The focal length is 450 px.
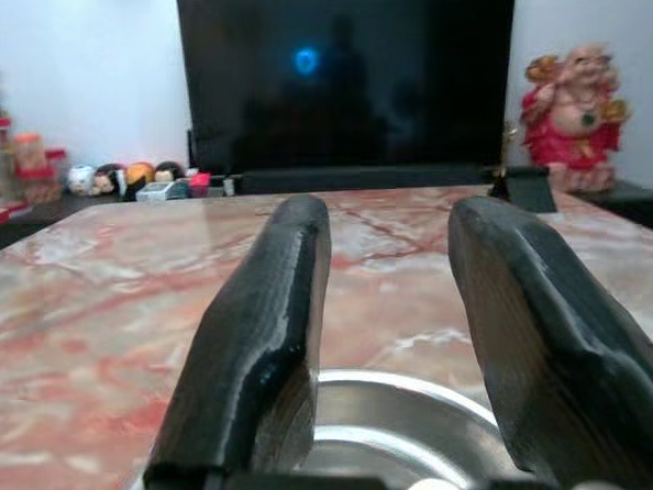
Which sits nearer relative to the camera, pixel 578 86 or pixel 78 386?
pixel 78 386

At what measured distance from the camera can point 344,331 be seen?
35.9 centimetres

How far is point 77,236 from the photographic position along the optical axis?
65.7cm

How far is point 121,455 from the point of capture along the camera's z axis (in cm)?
25.0

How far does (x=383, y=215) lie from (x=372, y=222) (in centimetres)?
3.6

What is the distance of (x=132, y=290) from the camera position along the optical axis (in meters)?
0.456

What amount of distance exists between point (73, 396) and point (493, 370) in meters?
0.309

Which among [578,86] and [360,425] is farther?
[578,86]

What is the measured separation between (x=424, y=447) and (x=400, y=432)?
13mm

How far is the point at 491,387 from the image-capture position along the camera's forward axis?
8.0 cm

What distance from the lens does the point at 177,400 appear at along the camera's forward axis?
6.4 centimetres

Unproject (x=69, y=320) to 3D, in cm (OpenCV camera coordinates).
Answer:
(-23.1, 6.8, 40.2)

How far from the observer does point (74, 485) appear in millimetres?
233

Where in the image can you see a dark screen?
[341, 70]

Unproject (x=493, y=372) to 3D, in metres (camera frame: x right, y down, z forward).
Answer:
(0.029, 0.022, 0.078)

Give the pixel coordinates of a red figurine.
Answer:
(573, 117)

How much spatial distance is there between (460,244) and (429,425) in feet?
0.454

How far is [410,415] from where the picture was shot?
8.20 inches

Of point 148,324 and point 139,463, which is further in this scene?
point 148,324
